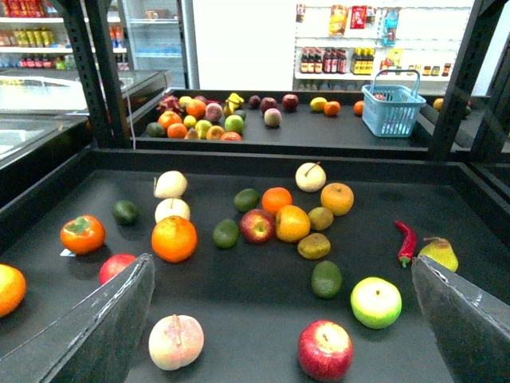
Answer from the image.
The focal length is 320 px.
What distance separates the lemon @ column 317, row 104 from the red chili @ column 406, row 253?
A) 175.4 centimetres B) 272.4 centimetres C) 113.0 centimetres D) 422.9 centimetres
C
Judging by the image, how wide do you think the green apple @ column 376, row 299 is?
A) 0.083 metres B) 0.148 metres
A
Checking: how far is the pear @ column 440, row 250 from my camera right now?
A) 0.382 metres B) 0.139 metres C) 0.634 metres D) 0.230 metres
C
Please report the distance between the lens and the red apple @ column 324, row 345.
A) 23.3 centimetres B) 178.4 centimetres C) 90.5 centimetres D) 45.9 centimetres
D
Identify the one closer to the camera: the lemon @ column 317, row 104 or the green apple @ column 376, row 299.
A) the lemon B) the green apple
B
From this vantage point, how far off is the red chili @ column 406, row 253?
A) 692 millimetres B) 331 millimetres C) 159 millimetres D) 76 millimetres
A
